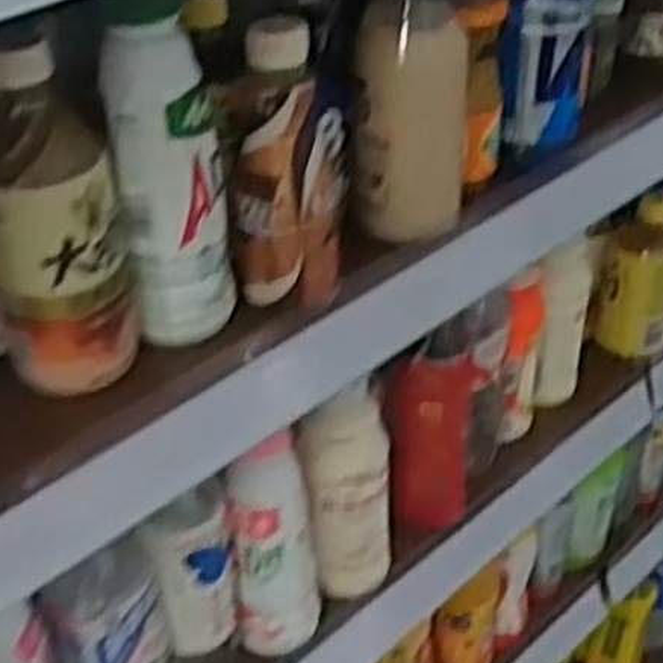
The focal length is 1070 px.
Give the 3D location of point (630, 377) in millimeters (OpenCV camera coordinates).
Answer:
(292, 45, 1070)

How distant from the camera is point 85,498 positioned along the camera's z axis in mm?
529

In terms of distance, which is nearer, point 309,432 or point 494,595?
point 309,432

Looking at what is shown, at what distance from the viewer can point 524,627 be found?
1.192 metres

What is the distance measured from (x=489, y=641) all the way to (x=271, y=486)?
1.690ft

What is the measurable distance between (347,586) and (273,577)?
3.78 inches

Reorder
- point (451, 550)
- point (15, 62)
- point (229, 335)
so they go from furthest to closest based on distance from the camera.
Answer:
point (451, 550)
point (229, 335)
point (15, 62)

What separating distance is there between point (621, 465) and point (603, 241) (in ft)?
1.033

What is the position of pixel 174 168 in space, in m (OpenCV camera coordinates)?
(-0.081, -0.084, 0.549)

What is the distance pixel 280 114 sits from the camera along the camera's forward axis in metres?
0.567

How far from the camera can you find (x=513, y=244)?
2.423 ft

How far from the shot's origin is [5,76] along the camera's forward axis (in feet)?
1.609

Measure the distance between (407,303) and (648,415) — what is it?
50.8 cm

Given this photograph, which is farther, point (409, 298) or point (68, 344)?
point (409, 298)

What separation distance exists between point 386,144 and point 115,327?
0.659 ft

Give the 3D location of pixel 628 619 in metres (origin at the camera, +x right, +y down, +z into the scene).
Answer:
(0.397, 0.386, 1.455)

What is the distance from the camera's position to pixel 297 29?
0.554 meters

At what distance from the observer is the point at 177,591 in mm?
702

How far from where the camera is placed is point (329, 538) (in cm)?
80.3

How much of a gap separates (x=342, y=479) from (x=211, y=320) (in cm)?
21.5

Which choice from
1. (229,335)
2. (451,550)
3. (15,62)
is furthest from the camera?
(451,550)

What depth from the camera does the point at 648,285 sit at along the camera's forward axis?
1.023 m
